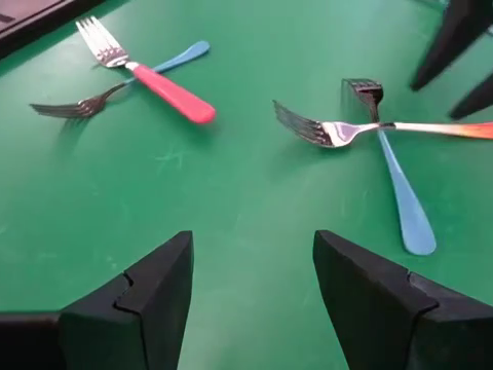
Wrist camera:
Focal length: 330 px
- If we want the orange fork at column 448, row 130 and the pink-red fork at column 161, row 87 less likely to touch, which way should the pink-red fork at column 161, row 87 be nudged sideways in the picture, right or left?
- Left.
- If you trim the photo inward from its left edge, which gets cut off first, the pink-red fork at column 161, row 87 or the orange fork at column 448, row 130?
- The pink-red fork.
